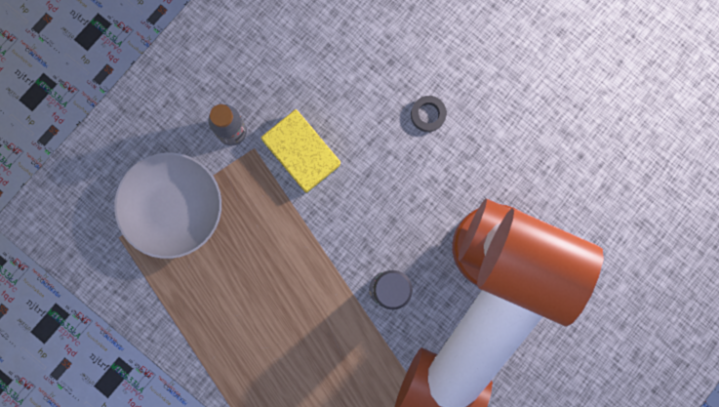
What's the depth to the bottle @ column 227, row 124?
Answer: 1.2 meters.
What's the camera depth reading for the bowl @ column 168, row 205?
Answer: 1.3 meters.
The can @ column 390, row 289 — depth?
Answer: 1.1 meters.
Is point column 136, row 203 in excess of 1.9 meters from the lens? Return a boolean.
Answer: False
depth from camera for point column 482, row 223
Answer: 1.1 meters.
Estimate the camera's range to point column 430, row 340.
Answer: 1.3 meters.
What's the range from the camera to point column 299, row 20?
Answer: 1.3 meters.
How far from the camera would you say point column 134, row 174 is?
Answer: 1.2 meters.
